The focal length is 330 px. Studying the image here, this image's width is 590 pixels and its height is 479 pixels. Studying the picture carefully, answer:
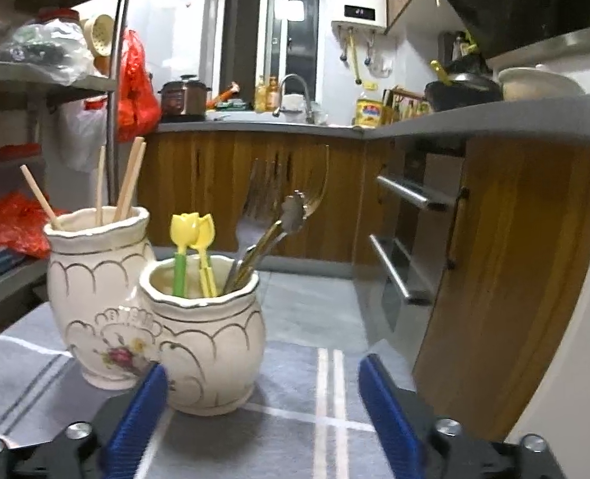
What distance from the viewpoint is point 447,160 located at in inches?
23.69

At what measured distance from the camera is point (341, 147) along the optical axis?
5.086 feet

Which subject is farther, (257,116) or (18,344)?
(257,116)

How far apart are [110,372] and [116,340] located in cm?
3.8

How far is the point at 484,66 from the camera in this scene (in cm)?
118.4

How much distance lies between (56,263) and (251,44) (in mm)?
2331

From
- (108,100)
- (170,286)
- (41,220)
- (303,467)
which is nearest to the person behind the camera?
(303,467)

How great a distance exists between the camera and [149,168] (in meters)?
1.606

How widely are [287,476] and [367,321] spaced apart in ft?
3.643

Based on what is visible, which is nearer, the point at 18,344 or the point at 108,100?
the point at 18,344

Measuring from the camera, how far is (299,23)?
1.969 metres

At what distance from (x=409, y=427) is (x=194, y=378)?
148 millimetres

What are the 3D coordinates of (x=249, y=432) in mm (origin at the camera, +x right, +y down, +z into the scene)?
(-30, 131, 194)

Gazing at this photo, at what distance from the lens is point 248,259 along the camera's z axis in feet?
0.722

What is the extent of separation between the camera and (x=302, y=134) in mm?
1540

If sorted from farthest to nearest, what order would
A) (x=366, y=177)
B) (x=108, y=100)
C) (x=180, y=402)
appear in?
1. (x=366, y=177)
2. (x=108, y=100)
3. (x=180, y=402)

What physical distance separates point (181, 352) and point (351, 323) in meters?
1.223

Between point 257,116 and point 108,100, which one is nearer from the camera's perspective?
point 108,100

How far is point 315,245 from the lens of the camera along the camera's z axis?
1.702 meters

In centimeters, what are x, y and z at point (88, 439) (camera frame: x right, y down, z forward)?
(-5.0, 4.8, 5.7)

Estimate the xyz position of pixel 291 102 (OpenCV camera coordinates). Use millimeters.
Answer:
(-8, -877, 1964)

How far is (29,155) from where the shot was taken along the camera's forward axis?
691 mm

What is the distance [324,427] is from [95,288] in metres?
0.185
